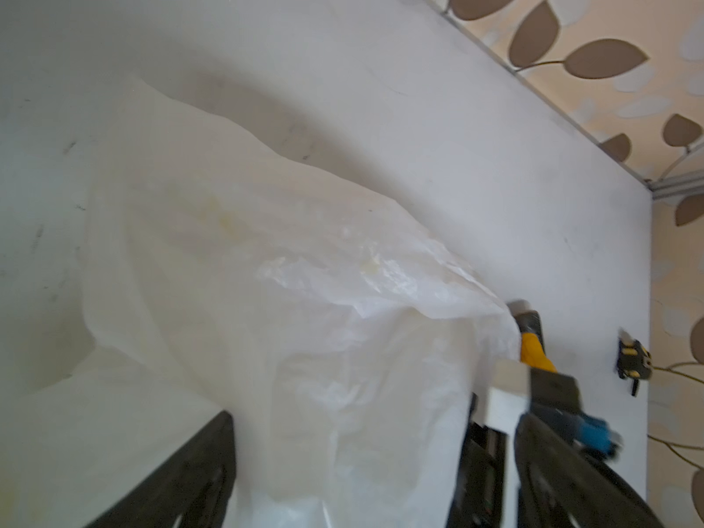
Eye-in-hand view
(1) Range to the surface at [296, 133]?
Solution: The surface at [296, 133] appears at a camera distance of 0.31 meters.
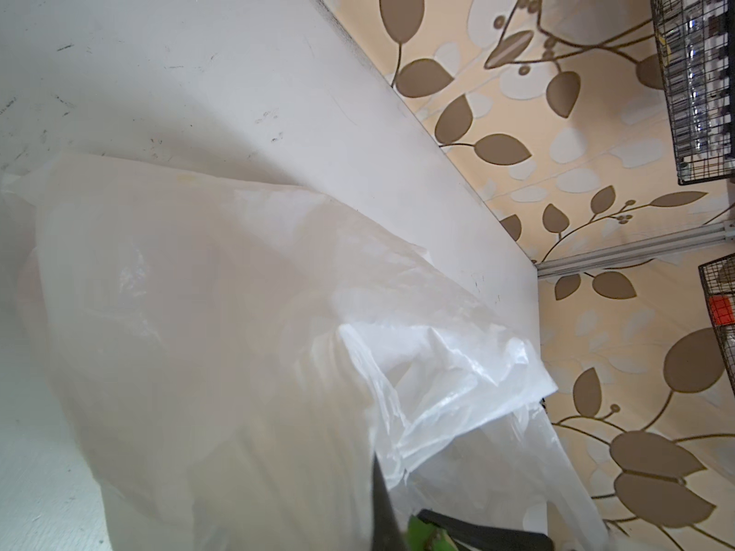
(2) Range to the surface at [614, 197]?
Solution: The surface at [614, 197] appears at a camera distance of 0.69 meters.
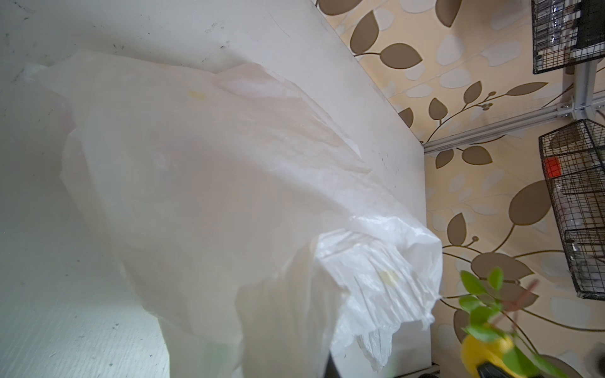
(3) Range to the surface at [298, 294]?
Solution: The surface at [298, 294] appears at a camera distance of 0.10 meters.
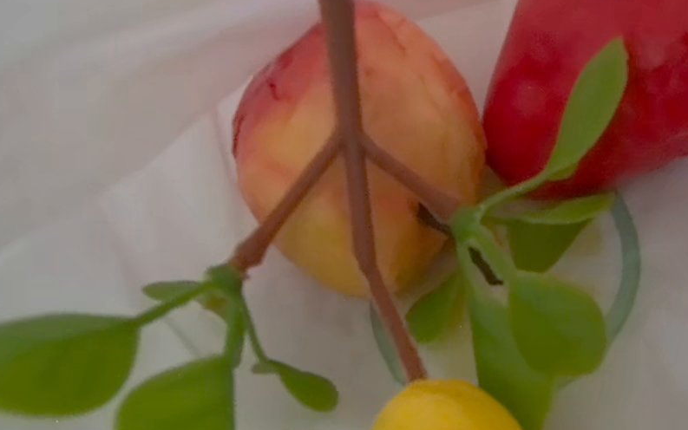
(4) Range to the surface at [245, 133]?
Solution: The surface at [245, 133] appears at a camera distance of 0.14 meters.
